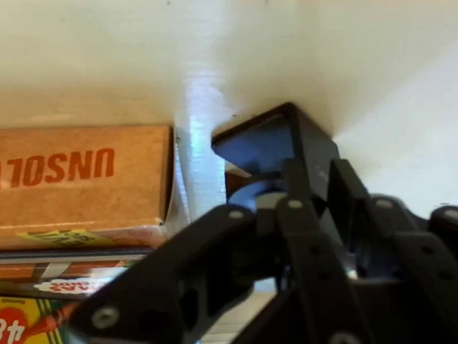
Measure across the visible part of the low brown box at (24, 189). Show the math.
True size ≈ 5.5 cm
Opposite edges: (22, 128), (27, 248)
Apparent size = √((27 - 22)² + (248 - 128)²) = 120 px
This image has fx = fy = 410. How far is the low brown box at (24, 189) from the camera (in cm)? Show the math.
Depth = focal length · true size / apparent size = 410 · 5.5 / 120 = 18.8 cm
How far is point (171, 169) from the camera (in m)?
0.192
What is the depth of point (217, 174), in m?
0.243
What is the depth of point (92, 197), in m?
0.176
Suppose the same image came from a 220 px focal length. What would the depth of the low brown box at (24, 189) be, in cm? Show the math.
Depth = focal length · true size / apparent size = 220 · 5.5 / 120 = 10.1 cm
